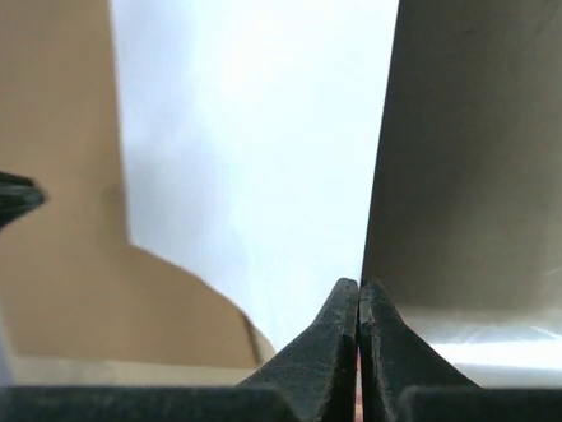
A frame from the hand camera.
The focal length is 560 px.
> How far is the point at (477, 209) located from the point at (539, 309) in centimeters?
4.7 cm or so.
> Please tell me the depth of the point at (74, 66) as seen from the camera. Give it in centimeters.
Roughly 41.7 cm from the viewpoint.
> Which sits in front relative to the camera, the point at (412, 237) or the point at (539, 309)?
That's the point at (539, 309).
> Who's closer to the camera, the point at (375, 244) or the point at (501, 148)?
Closer: the point at (501, 148)
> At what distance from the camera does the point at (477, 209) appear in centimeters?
22.0 cm or so.
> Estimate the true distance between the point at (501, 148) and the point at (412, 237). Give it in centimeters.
They're about 5.9 cm apart.
